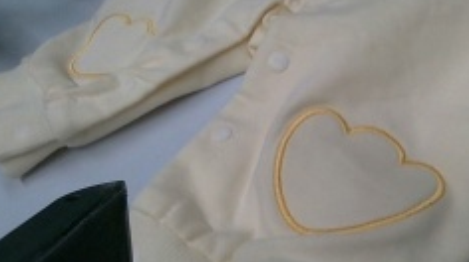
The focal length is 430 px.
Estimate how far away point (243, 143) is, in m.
0.175
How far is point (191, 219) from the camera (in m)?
0.156
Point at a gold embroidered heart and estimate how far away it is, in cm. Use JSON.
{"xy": [352, 187], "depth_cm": 15.1}
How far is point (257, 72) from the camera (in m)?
0.195
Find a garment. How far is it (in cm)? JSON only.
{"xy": [426, 58], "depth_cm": 18.7}
